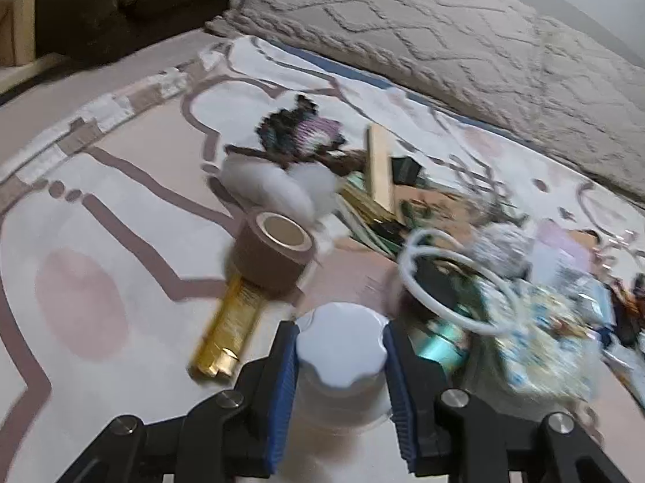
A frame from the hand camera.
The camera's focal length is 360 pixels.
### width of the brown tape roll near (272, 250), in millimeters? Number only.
37

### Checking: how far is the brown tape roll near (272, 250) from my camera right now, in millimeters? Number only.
167

